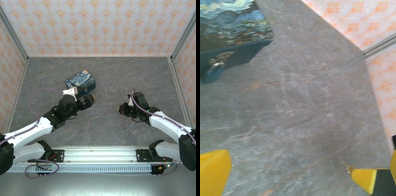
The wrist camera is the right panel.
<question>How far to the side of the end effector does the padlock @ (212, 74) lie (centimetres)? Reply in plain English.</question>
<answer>The lateral offset of the padlock @ (212, 74) from the gripper fingertips is 12.8 cm left.</answer>
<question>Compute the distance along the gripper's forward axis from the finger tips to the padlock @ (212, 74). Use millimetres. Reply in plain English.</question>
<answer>For the fingertips to be even with the padlock @ (212, 74), the arm must advance 130 mm.</answer>
